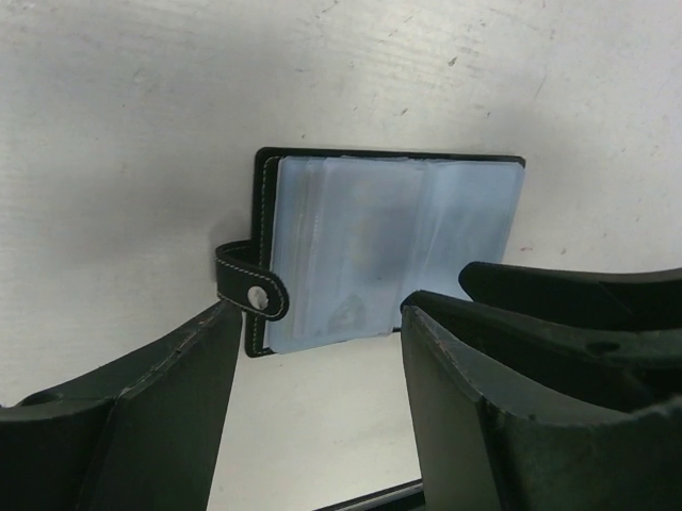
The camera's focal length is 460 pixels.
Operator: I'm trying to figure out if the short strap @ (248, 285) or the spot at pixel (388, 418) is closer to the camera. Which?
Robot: The closer one is the short strap @ (248, 285).
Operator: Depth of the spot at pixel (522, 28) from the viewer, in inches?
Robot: About 9.1 inches from the camera.
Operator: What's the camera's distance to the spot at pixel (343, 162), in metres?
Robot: Maybe 0.201 metres.
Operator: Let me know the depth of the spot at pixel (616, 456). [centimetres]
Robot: About 4.1 centimetres.
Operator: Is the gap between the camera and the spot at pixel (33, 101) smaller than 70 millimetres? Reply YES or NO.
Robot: NO.
